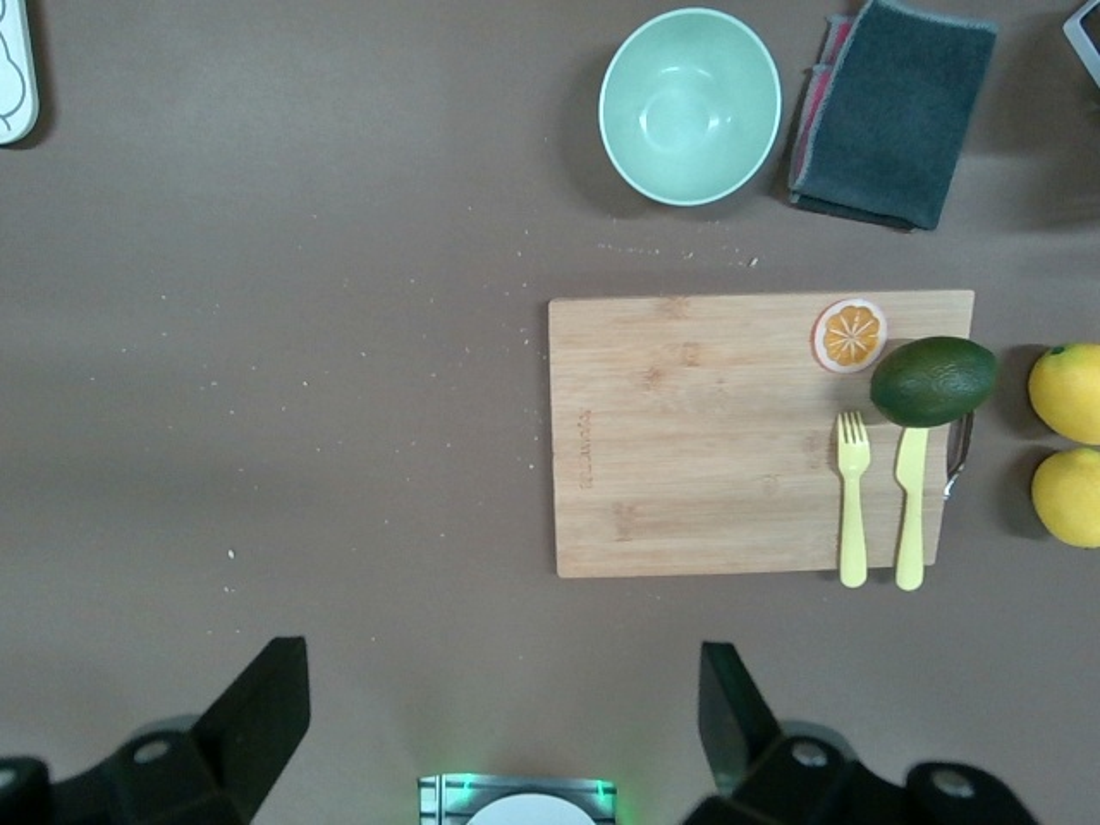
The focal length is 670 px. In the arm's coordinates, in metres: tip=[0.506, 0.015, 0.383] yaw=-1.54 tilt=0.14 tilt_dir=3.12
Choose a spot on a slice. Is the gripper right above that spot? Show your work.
Slice: pixel (849, 330)
Spot straight below the gripper: (538, 367)
Gap right in the image ≈ 0.240 m
Gap up in the image ≈ 0.030 m
Image right, in the arm's axes = (cos(yaw), sin(yaw)) = (cos(-1.54), sin(-1.54)) = (0.031, -1.000)
Image up, in the arm's axes = (-sin(yaw), cos(yaw)) = (1.000, 0.031)
Move = gap right * image right + gap up * image up = 0.240 * (0.031, -1.000) + 0.030 * (1.000, 0.031) = (0.037, -0.239) m
New position = tip + move = (0.506, 0.015) + (0.037, -0.239) = (0.543, -0.224) m
Distance to move = sqrt(0.037^2 + (-0.239)^2) = 0.242 m
Lined up (within 0.02 m)? 0.242 >= 0.02, so no
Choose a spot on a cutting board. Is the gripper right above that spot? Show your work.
Cutting board: pixel (696, 404)
Spot straight below the gripper: (538, 367)
Gap right in the image ≈ 0.126 m
Gap up in the image ≈ -0.029 m
Image right, in the arm's axes = (cos(yaw), sin(yaw)) = (cos(-1.54), sin(-1.54)) = (0.031, -1.000)
Image up, in the arm's axes = (-sin(yaw), cos(yaw)) = (1.000, 0.031)
Move = gap right * image right + gap up * image up = 0.126 * (0.031, -1.000) + (-0.029) * (1.000, 0.031) = (-0.025, -0.127) m
New position = tip + move = (0.506, 0.015) + (-0.025, -0.127) = (0.481, -0.112) m
Distance to move = sqrt((-0.025)^2 + (-0.127)^2) = 0.129 m
Lined up (within 0.02 m)? 0.129 >= 0.02, so no
